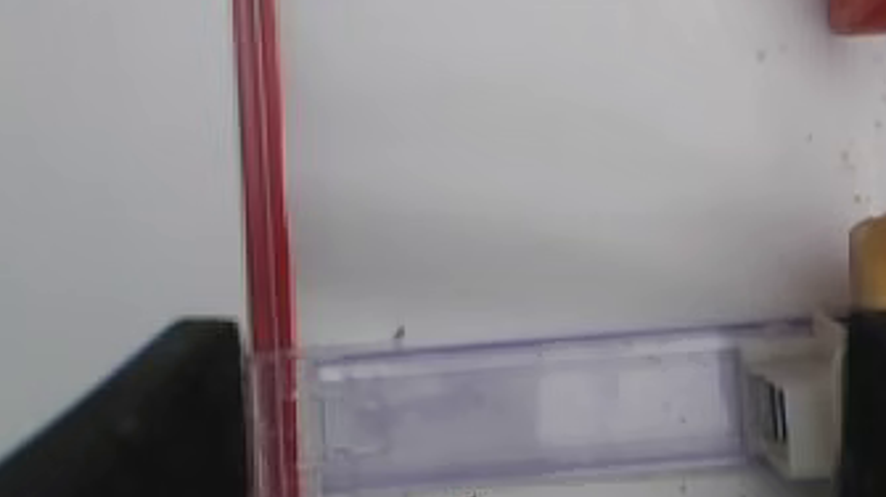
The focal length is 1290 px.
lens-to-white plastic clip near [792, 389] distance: 11.1 inches
